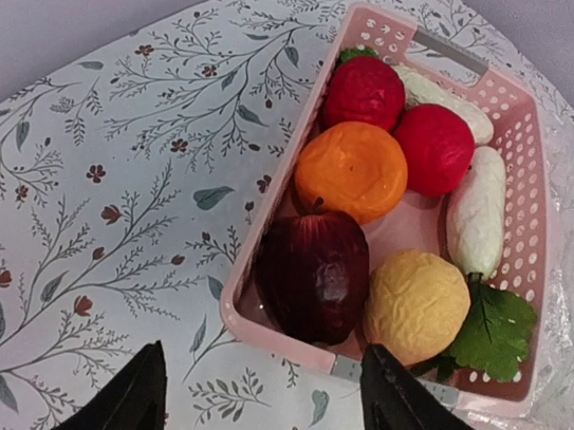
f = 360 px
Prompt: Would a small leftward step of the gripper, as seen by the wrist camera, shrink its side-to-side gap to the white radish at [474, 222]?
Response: no

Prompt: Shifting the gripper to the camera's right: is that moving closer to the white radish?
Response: yes

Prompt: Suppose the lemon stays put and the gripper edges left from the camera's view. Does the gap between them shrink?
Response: no

